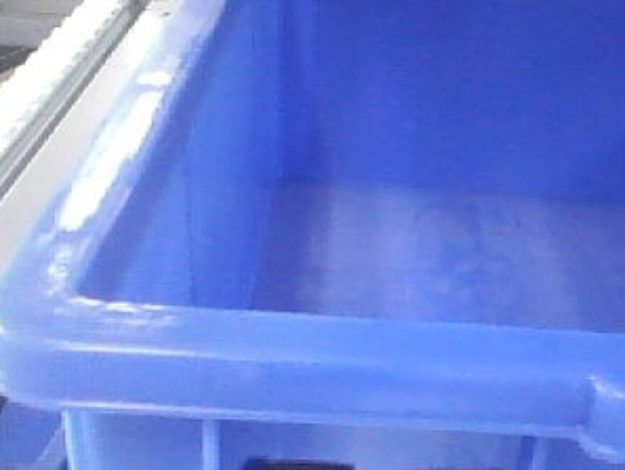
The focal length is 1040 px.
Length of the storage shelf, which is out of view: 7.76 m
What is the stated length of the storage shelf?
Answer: 7.76 m
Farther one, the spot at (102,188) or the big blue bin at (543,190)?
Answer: The big blue bin at (543,190).
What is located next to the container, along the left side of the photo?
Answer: A pale, rail-like strip runs next to the container on its left side.
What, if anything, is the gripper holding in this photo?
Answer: Nothing that can be seen
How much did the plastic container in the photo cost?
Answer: The price of the container cannot be determined from the photo.
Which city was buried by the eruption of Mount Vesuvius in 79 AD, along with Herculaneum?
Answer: The Roman city of Pompeii was buried by the eruption.
